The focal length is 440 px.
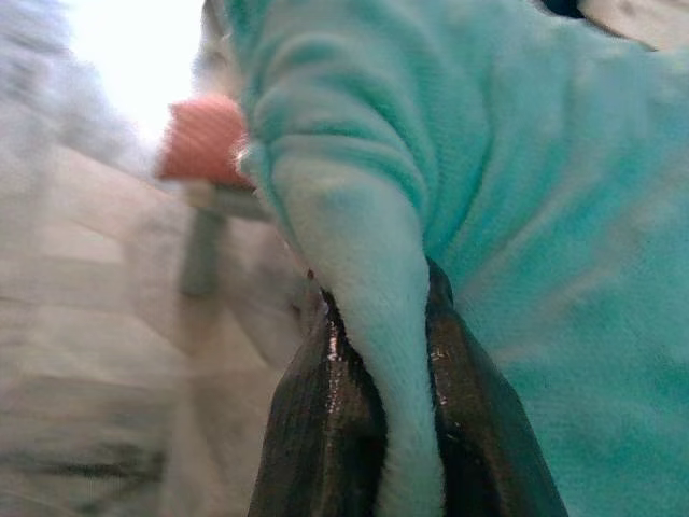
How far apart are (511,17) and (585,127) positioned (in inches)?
1.55

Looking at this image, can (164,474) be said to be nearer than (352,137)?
No

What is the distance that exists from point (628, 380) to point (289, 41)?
0.358ft

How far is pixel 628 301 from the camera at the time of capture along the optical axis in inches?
3.80

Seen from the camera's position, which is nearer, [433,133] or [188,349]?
[433,133]

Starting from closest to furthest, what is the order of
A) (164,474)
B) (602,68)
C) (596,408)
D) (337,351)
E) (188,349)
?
(337,351) → (596,408) → (602,68) → (164,474) → (188,349)

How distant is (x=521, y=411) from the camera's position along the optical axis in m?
0.064

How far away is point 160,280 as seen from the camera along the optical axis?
41.39 inches

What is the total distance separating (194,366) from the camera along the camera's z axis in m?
0.943

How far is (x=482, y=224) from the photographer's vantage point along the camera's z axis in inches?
4.28

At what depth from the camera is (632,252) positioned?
104 millimetres

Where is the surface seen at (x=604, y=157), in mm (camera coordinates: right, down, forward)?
(69, -28, 119)

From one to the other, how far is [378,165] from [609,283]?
2.38 inches

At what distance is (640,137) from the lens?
0.407 ft

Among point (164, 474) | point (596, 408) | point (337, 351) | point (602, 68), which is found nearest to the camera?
point (337, 351)

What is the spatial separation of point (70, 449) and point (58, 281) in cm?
36.2

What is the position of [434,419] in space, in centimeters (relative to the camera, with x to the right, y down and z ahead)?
(1.1, 2.1, 5.8)

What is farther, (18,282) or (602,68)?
(18,282)

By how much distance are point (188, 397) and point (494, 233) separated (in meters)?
0.925

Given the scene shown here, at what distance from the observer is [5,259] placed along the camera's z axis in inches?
38.21

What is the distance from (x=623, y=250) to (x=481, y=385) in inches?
2.68

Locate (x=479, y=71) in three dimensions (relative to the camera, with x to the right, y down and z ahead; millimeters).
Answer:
(35, -51, 119)

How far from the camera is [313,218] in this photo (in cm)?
7.2
